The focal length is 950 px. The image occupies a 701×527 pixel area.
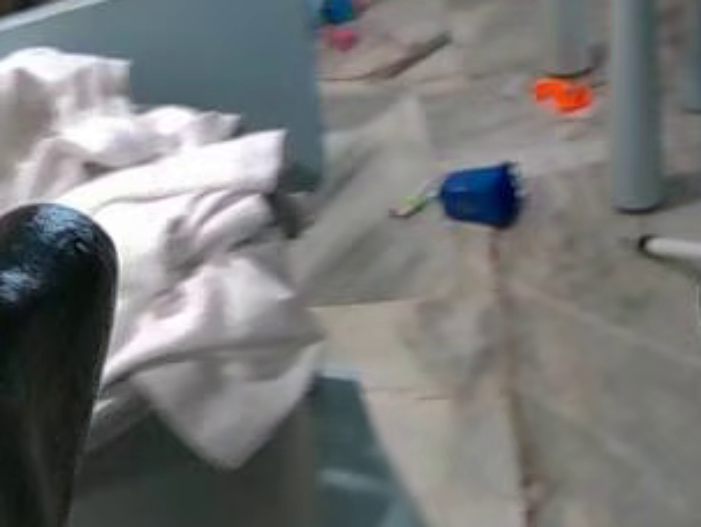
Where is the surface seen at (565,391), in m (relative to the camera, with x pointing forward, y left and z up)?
(1.133, -0.258, -0.154)

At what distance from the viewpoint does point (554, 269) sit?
4.281 feet

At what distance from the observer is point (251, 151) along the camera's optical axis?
0.482m

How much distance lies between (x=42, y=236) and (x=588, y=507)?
39.00 inches

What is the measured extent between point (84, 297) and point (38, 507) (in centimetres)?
2.1

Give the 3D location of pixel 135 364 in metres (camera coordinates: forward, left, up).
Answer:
(0.384, 0.088, -0.041)

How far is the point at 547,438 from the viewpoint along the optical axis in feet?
3.567

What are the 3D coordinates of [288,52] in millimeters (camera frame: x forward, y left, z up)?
(662, 45, 152)

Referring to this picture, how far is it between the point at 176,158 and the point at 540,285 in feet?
2.871

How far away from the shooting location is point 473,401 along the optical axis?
115.5 centimetres

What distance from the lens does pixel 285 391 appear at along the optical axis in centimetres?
41.4

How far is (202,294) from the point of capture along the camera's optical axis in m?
0.397

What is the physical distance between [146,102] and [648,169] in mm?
866

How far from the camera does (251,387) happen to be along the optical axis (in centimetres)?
40.3

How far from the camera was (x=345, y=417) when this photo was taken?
785 mm

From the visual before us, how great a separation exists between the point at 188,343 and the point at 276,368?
0.043 metres

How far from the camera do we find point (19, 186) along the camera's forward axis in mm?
480
